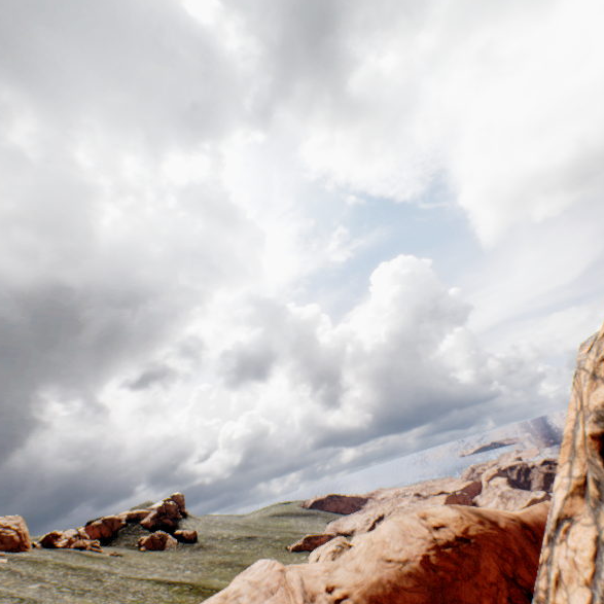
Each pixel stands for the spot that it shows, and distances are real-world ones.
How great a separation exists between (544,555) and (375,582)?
720cm

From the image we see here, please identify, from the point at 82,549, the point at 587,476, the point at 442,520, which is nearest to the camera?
the point at 587,476

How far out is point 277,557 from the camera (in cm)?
7645

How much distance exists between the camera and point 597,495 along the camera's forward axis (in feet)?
25.7

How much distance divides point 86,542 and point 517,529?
8102 cm

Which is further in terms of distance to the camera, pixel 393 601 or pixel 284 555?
pixel 284 555

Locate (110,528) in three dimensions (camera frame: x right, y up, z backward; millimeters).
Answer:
(-46140, -54185, -80945)

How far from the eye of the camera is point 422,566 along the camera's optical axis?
13381 mm

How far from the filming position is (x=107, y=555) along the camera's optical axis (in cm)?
6354

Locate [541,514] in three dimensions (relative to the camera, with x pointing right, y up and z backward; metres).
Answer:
(11.11, -9.81, -15.67)

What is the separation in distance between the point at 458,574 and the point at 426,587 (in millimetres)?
1309

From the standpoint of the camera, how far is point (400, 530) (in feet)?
50.1

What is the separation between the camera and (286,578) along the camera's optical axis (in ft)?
52.2

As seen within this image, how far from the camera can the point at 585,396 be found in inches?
338

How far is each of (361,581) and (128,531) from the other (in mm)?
92257

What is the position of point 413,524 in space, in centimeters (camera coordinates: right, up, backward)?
(506, -1006, -1538)

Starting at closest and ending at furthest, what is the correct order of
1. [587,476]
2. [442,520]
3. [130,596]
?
[587,476], [442,520], [130,596]

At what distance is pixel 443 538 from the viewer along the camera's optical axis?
14.2 meters

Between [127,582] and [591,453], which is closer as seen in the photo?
[591,453]

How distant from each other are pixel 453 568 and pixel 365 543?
3982 millimetres

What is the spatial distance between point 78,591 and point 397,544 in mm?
52848

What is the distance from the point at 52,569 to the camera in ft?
165
